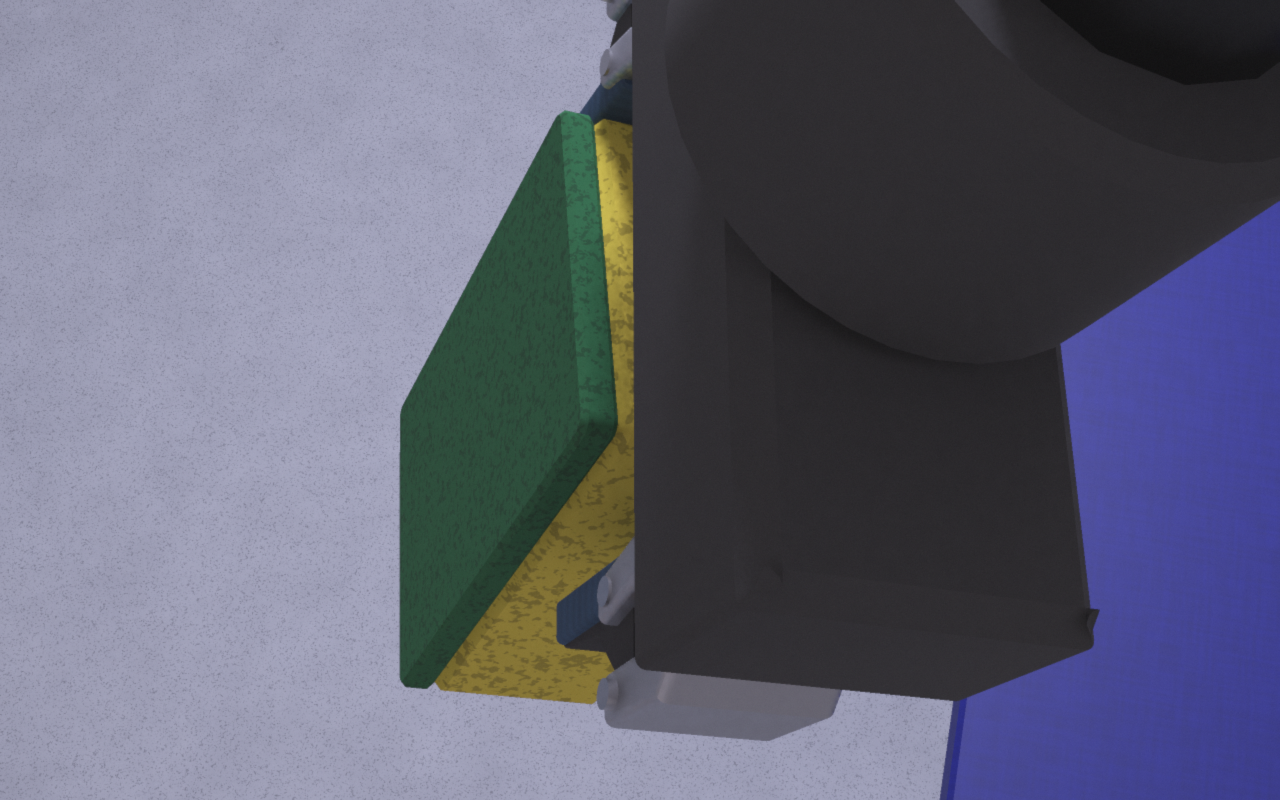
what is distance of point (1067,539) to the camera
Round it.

Approximately 20 cm.

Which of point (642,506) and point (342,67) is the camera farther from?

Point (342,67) lies farther out.

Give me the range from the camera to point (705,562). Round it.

Close to 19 cm.

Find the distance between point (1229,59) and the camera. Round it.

Maybe 16 cm.

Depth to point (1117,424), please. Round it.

It's about 62 cm away.

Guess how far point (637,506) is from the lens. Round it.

Roughly 22 cm from the viewpoint.

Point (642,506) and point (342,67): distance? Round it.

The distance is about 161 cm.

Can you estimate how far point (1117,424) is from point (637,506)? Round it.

~44 cm

